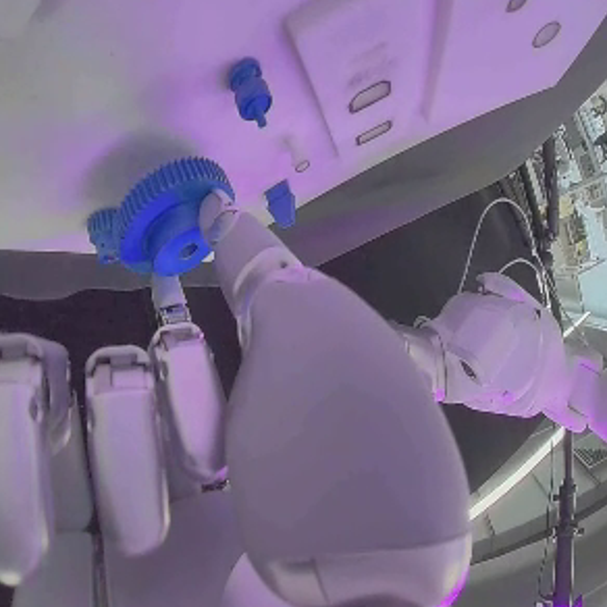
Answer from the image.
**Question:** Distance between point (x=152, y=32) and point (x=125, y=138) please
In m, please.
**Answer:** Straight line: 0.043 m.

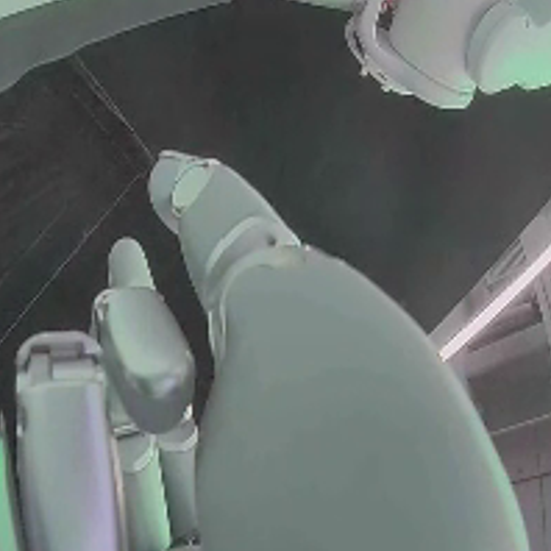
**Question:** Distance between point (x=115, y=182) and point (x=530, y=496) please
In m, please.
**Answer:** Straight line: 3.093 m.

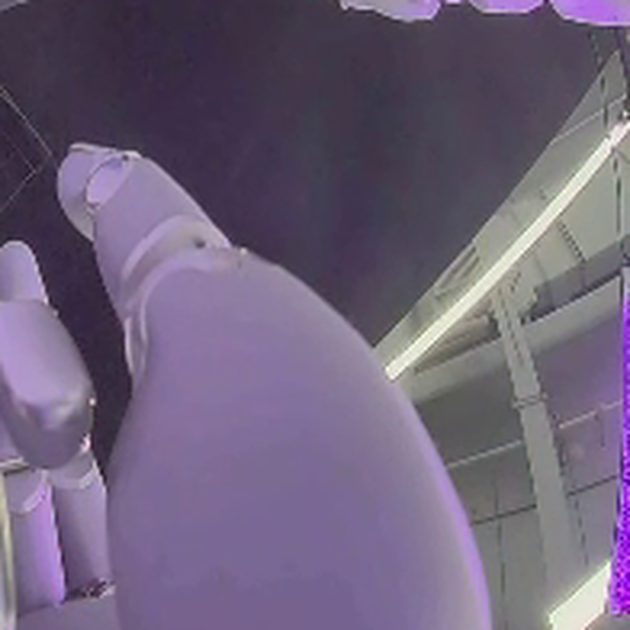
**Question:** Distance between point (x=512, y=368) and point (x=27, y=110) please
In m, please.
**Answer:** Straight line: 2.825 m.

